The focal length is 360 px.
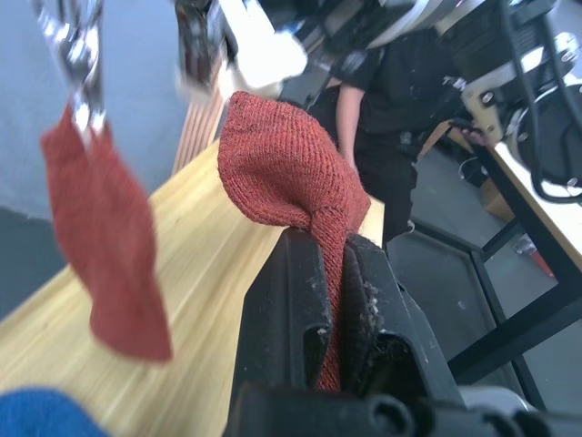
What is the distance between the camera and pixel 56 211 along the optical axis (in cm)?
16.7

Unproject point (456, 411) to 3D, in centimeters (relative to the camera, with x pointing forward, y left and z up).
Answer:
(4.7, -2.2, -2.5)

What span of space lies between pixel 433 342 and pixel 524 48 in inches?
9.45

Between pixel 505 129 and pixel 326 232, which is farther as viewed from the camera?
pixel 505 129

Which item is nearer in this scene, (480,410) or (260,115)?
(480,410)

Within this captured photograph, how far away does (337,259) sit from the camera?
77mm

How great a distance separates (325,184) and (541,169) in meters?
0.223

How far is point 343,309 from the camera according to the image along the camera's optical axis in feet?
0.238

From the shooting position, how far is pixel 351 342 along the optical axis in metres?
0.067

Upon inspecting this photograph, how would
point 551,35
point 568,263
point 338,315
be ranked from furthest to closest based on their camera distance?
1. point 568,263
2. point 551,35
3. point 338,315

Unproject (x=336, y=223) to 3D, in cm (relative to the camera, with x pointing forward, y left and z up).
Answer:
(8.2, -1.0, -0.1)

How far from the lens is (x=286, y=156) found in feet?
0.288

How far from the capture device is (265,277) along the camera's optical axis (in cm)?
6.9

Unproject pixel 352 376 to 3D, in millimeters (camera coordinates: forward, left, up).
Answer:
(66, -11, -29)

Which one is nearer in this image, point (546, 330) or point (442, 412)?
point (442, 412)

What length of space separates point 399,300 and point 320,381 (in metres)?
0.021

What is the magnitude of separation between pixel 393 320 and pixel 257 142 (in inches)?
2.16

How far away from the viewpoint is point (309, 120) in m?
0.097

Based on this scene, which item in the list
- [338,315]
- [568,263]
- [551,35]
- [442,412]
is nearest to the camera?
[442,412]

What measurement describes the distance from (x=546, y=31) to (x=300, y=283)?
0.250m

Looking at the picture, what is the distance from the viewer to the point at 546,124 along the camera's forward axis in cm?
22.9

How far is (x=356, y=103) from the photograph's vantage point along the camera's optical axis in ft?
3.232

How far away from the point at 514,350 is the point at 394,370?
0.904m
